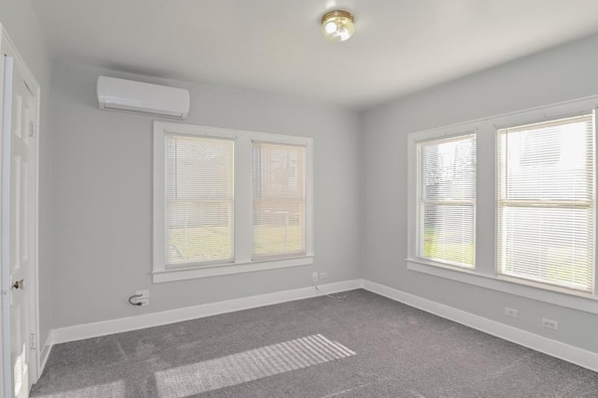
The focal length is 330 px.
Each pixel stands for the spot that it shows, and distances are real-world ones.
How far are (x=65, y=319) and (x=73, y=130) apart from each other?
1.82m

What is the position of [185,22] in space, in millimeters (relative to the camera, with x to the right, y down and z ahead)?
(-847, -1315, 2463)

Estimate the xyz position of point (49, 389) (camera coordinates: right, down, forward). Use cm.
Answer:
(-178, 136, 233)

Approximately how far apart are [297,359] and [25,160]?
2524 mm

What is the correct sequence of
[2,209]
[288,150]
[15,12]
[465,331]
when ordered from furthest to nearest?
[288,150], [465,331], [15,12], [2,209]

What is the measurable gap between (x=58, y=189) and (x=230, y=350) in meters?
2.21

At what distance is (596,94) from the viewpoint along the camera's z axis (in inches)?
104

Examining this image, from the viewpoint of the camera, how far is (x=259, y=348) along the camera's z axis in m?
3.03

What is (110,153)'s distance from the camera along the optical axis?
131 inches

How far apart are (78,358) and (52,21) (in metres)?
2.70

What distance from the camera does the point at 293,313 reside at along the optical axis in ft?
12.9

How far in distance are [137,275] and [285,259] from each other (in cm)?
179

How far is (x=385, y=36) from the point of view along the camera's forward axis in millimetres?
2686

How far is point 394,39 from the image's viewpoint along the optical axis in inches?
108

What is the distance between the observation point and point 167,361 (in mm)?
2753

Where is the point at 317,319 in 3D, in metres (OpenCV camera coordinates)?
(0.21, 1.37, 3.75)

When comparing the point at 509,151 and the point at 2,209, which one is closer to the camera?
the point at 2,209

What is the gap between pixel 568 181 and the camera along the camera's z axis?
2812 millimetres

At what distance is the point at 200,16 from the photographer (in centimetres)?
238

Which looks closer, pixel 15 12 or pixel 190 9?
pixel 15 12

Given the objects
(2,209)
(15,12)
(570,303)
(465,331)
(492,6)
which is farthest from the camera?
(465,331)

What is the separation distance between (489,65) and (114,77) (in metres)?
3.72

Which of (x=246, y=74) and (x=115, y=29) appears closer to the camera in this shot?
(x=115, y=29)
